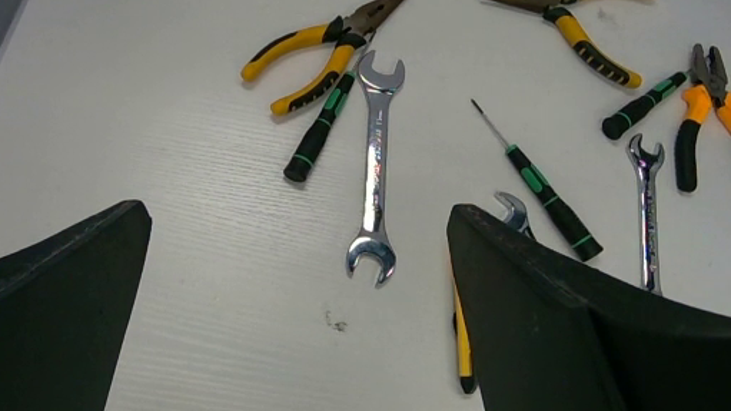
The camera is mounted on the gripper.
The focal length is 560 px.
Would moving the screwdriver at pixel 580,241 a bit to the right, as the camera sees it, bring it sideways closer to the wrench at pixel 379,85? no
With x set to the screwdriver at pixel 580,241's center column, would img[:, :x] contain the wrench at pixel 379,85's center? yes
